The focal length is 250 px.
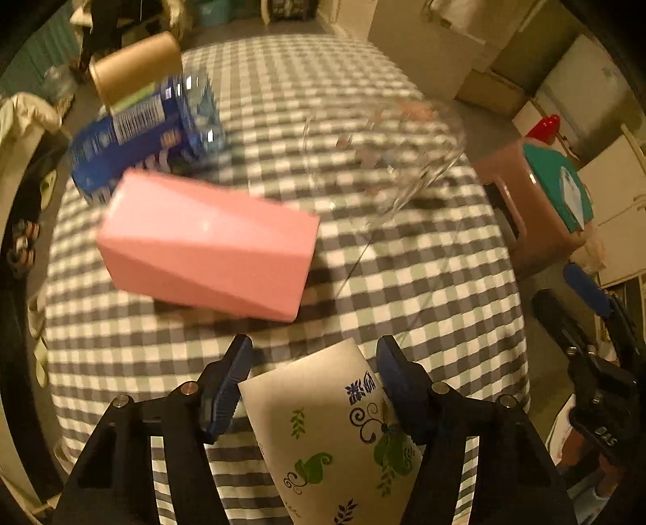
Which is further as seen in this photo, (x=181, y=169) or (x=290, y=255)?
(x=181, y=169)

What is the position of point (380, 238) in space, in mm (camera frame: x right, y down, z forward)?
(41, -24, 150)

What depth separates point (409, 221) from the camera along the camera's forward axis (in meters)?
0.154

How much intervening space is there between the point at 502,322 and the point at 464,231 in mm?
73

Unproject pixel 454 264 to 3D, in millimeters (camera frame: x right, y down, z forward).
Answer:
(94, -8, 148)

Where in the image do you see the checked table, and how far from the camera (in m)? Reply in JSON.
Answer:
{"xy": [424, 282], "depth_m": 0.143}

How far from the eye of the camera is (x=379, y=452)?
0.221 feet

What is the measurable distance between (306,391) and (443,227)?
0.141 metres

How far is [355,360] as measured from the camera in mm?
90

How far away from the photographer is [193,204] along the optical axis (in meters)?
0.087

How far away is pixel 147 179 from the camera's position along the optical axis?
3.37 inches

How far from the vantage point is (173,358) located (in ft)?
0.400

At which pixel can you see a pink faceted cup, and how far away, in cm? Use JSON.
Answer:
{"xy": [206, 242], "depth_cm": 8.5}

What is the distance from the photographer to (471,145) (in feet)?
2.873

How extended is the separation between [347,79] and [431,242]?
0.633 feet

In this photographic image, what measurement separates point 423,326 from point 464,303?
3.5cm

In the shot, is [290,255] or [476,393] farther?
[476,393]

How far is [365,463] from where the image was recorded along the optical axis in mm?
64
